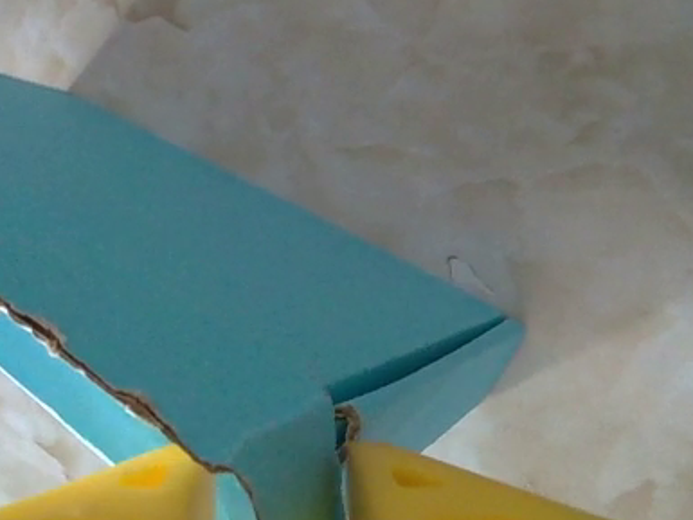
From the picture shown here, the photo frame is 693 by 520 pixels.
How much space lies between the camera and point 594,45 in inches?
7.97

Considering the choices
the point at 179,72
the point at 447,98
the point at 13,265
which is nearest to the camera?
the point at 13,265

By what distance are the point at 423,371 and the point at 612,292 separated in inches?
3.44

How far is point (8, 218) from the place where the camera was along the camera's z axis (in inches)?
4.67

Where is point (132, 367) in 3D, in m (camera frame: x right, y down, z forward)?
(-0.027, 0.014, 0.089)

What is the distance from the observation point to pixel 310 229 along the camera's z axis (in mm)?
214

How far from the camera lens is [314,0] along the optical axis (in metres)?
0.24

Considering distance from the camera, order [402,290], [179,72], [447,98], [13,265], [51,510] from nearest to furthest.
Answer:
1. [51,510]
2. [13,265]
3. [402,290]
4. [447,98]
5. [179,72]

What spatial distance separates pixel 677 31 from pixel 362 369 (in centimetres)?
14.0

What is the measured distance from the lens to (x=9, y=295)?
9.4 centimetres

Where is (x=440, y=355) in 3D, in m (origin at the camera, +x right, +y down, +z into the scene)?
(0.019, 0.020, 0.153)

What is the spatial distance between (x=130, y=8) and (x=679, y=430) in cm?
23.6

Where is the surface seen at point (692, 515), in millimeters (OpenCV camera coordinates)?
(89, 66, 197)

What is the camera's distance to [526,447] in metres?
0.21

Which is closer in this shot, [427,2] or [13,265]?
[13,265]

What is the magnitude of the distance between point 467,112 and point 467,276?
0.05 meters

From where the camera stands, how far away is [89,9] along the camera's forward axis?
27.6cm

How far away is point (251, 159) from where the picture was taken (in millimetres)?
248

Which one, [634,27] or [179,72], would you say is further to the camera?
[179,72]

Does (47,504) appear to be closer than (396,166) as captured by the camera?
Yes

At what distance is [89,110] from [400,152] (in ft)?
0.39

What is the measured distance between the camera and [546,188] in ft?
0.69

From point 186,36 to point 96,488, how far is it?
21.5 cm
